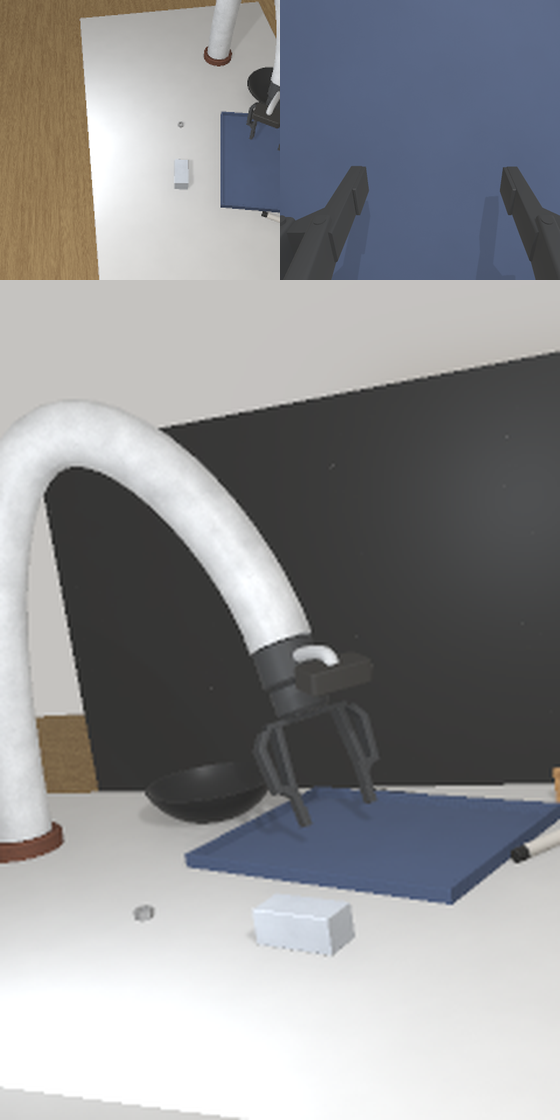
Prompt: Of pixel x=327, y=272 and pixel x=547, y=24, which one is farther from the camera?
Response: pixel x=547, y=24

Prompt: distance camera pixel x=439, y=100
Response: 6.4 inches

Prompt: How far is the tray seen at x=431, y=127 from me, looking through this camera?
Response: 6.5 inches

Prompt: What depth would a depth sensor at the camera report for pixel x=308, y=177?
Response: 7.0 inches

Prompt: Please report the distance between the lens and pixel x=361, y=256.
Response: 7.2 inches

